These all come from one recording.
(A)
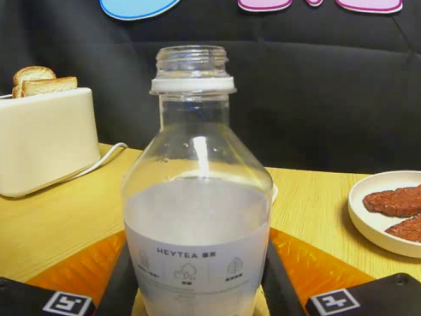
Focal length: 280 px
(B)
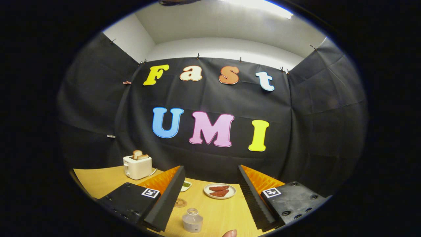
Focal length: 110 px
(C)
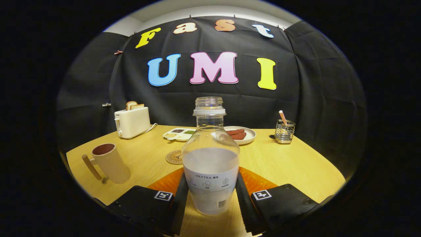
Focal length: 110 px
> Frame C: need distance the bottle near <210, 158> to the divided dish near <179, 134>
41.2 cm
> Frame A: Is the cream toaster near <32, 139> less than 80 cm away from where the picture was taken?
yes
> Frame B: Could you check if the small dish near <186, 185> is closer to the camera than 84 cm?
yes
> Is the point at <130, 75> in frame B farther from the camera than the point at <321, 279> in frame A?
yes
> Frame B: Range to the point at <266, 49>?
105.3 cm
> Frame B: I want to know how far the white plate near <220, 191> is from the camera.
49.4 cm
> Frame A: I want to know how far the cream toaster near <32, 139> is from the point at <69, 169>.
9.9 cm
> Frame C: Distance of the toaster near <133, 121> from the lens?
47.0 cm
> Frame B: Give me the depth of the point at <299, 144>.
67.5 cm
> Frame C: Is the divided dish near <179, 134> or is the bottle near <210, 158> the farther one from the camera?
the divided dish
